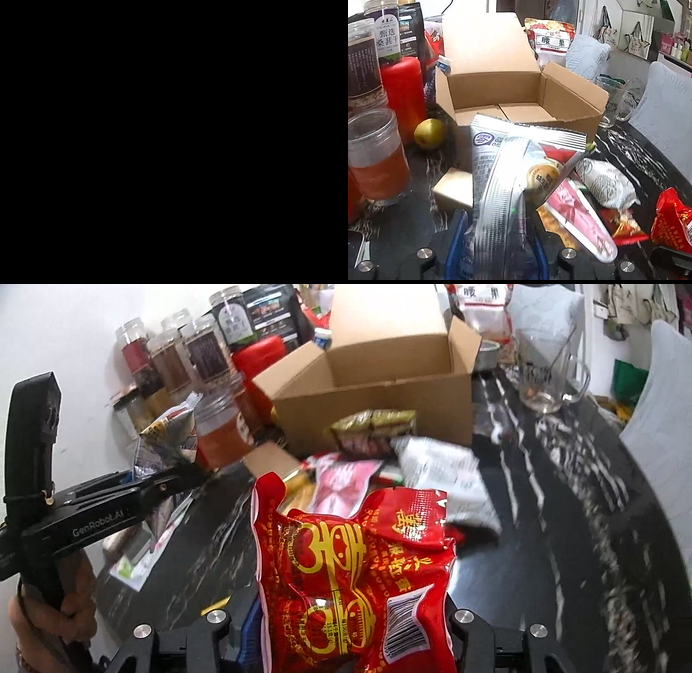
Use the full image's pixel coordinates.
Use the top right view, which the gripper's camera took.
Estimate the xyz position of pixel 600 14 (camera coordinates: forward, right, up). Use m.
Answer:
(1.798, 0.932, 1.406)

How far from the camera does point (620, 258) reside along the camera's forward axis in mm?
196

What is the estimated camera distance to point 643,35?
6.708 ft

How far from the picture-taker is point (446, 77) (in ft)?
1.284

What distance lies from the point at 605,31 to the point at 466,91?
82.50 inches

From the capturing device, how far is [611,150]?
395mm

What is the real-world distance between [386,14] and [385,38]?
1.57 inches

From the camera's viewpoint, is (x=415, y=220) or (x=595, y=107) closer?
(x=415, y=220)

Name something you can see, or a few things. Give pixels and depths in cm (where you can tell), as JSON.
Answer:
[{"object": "gold-ish block", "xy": [453, 192], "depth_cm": 21.1}, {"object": "dark marbled table", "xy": [642, 150], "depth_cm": 41.5}, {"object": "silver foil packet", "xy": [505, 203]}, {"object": "white patterned pouch", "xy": [607, 183], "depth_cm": 24.3}, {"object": "red bottle", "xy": [404, 94], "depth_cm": 28.4}, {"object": "cardboard box", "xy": [522, 88], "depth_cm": 50.0}]

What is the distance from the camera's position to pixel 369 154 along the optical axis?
0.583ft

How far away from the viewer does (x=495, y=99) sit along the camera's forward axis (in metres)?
0.486

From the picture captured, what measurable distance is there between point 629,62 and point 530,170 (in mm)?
2599

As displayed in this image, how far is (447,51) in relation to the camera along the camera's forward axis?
0.434 m

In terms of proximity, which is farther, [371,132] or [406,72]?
[406,72]

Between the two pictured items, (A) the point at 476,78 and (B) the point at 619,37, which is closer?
(A) the point at 476,78

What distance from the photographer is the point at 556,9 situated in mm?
2000

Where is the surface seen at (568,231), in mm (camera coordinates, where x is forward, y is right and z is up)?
(192, 53, -94)

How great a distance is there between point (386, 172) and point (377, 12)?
238mm
